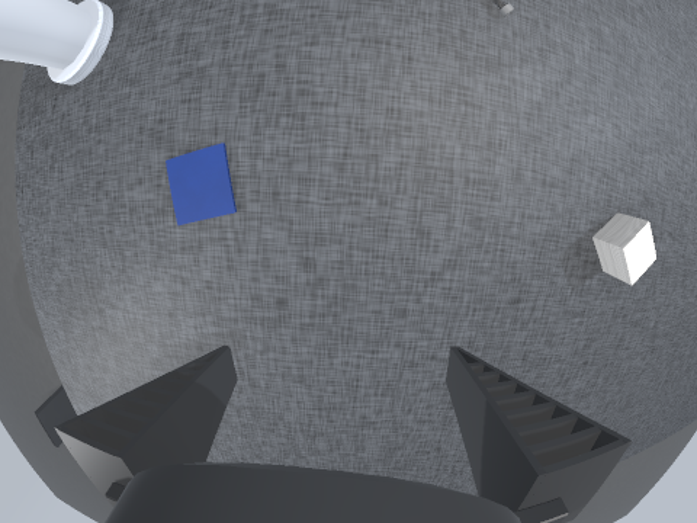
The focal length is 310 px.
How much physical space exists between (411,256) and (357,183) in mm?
68

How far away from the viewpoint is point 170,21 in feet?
0.577

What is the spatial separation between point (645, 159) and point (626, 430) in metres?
0.449

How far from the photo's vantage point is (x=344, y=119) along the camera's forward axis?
0.204 meters

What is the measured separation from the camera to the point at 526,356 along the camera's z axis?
260 millimetres

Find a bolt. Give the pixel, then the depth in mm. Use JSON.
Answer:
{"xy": [503, 7], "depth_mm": 162}

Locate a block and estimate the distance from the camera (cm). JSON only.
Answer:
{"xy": [625, 247], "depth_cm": 18.2}

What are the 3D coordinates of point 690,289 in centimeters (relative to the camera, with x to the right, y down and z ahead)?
(48.2, 4.1, 23.9)

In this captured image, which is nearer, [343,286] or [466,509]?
[466,509]

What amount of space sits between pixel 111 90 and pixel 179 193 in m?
0.132

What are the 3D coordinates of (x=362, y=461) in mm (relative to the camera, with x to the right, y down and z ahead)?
(13, 228, 302)

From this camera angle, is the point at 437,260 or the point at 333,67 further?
the point at 437,260

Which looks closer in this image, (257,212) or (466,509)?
(466,509)

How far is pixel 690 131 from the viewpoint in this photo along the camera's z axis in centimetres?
18.0

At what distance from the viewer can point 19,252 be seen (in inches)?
41.37

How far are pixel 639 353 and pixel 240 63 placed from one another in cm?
54.7

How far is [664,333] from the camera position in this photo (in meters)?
0.258

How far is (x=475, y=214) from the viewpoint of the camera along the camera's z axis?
0.222 m

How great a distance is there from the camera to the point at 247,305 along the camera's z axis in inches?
9.69

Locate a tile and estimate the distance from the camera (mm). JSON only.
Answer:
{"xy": [201, 185], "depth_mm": 215}
